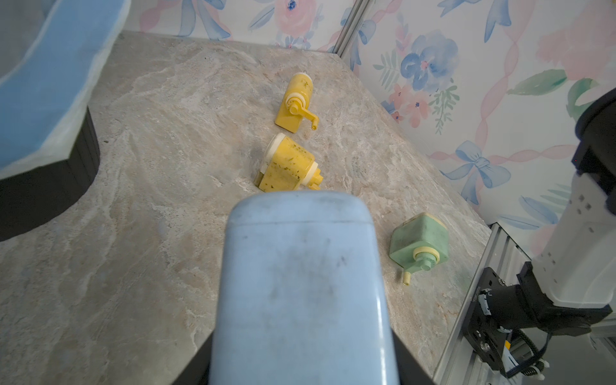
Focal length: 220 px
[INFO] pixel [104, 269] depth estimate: 214 mm
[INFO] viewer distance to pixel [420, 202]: 512 mm
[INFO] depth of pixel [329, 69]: 668 mm
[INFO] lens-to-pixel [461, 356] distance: 343 mm
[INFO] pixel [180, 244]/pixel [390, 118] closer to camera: Pixel [180, 244]
